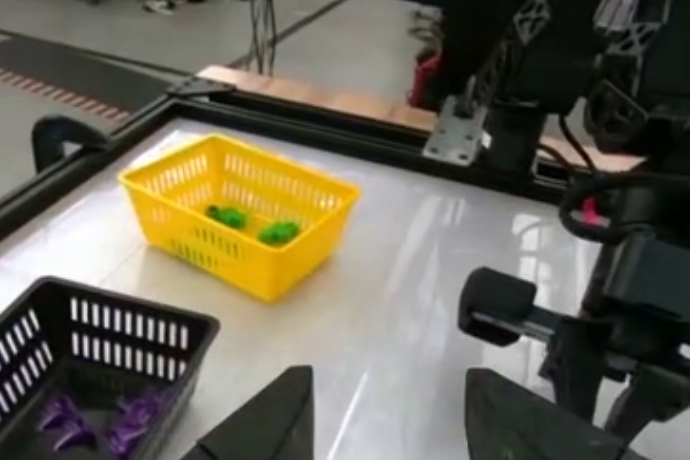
Q: How far do the fingertips need to slide left or right to match up with the black basket at pixel column 99, row 346? Use centimeters.
A: 15.2 to the left
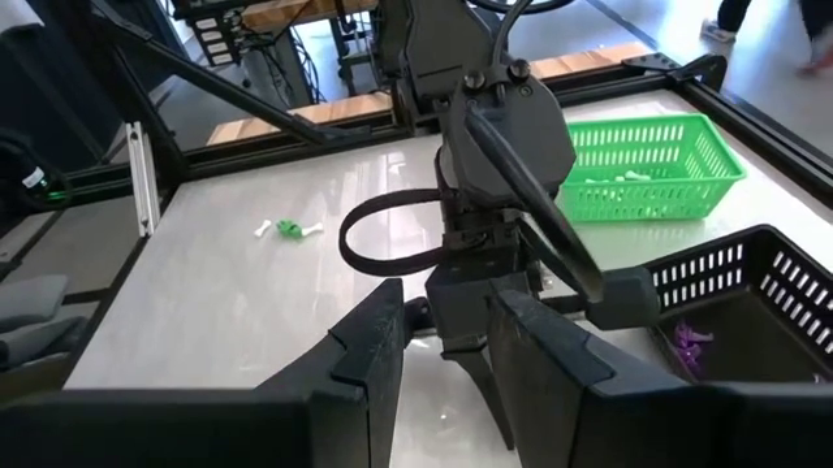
Q: How far do the fingertips need to slide left or right to match up with the green basket at pixel column 669, row 148? Use centimeters.
A: 26.1 to the right
